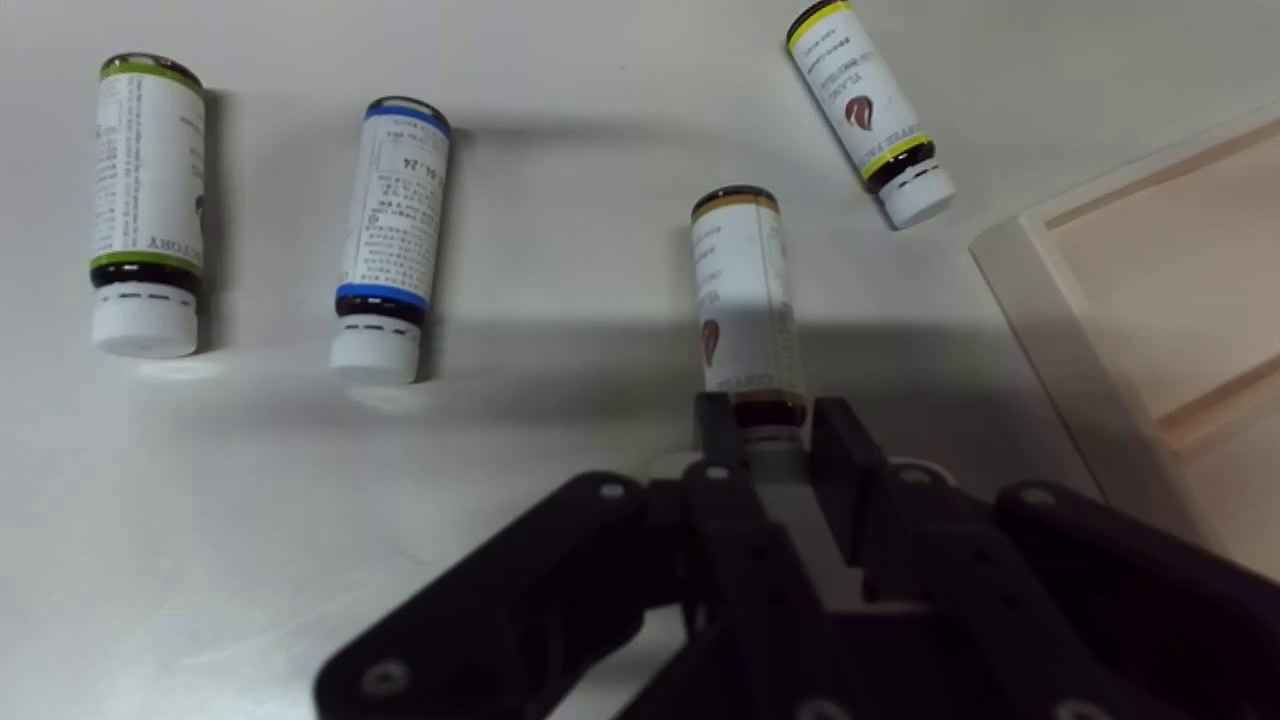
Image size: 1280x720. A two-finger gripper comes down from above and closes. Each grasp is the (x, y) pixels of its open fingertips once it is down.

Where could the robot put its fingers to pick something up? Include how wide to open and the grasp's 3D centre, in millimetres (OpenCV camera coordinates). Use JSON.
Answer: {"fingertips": [[71, 220], [256, 215]], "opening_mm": 44, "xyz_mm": [-129, -39, 197]}

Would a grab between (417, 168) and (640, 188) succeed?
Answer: No

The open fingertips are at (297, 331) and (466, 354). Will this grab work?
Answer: Yes

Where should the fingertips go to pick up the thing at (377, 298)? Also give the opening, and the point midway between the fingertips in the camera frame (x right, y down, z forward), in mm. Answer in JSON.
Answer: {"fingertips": [[312, 240], [477, 261]], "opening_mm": 45, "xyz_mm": [-70, -32, 208]}

